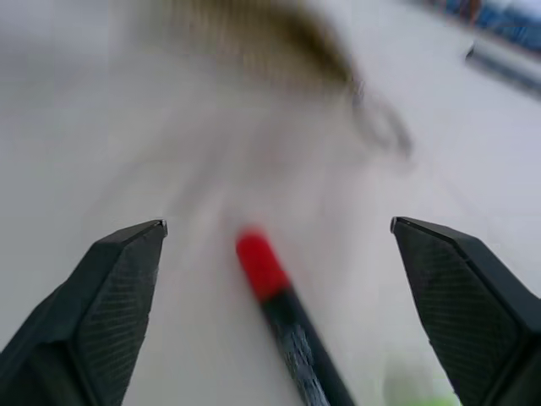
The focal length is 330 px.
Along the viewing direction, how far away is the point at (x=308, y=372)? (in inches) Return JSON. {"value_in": 5.4}
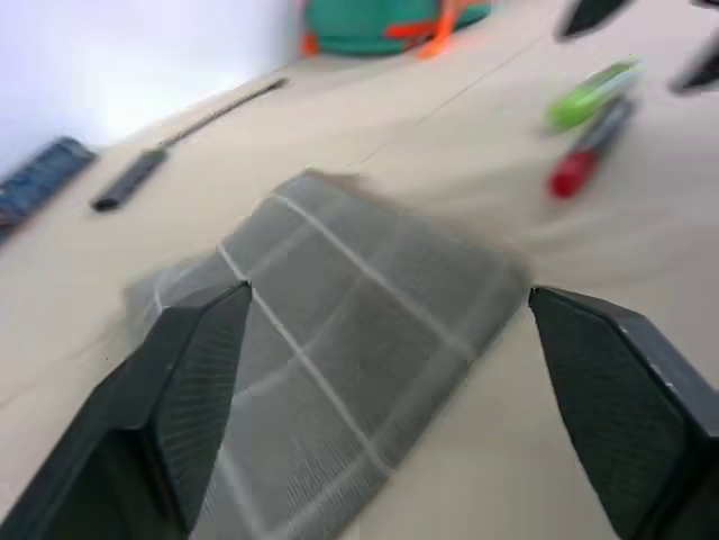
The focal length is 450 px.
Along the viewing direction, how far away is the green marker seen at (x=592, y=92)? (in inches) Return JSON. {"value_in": 12.8}
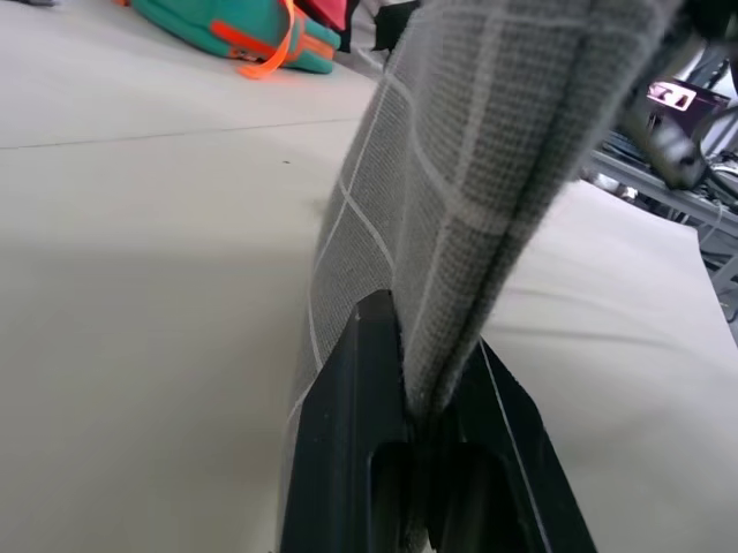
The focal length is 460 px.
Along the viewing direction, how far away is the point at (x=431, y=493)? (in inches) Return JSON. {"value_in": 2.5}
